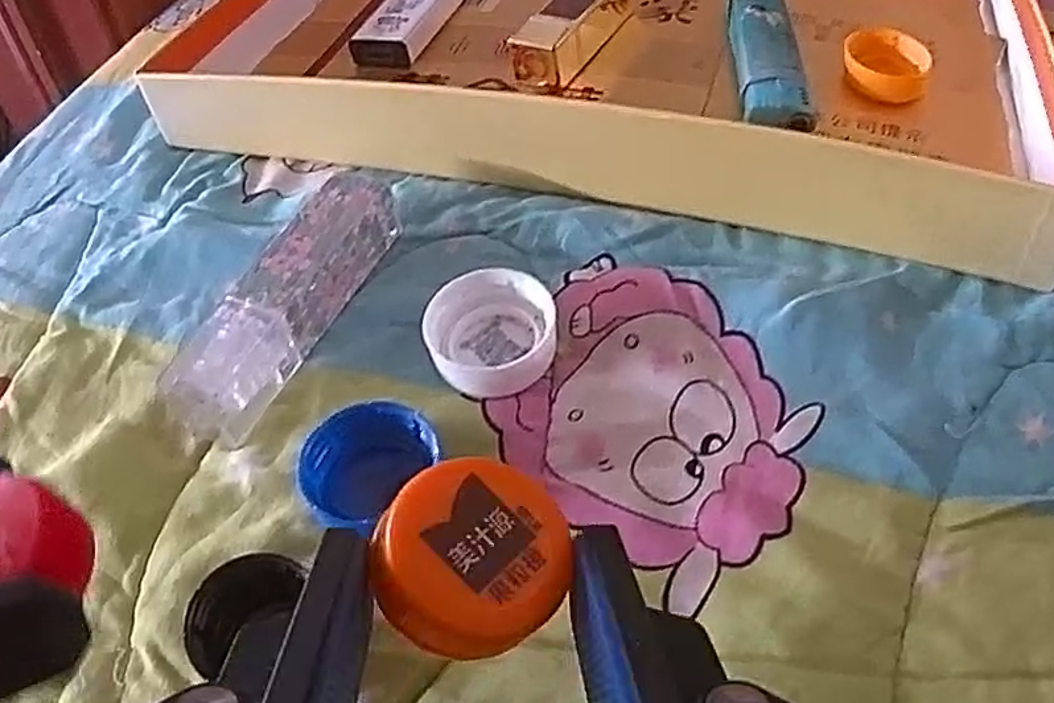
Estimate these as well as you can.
Question: If someone who confuses left with right were asked to point at the object on the left here, which would they point at, the orange cap near (472, 547) or the red plastic bottle cap near (9, 529)?
Answer: the orange cap

Question: If the arm on the image's left takes whichever of the two is further left, which does it take, the red plastic bottle cap near (9, 529) or the orange cap near (472, 547)?
Answer: the red plastic bottle cap

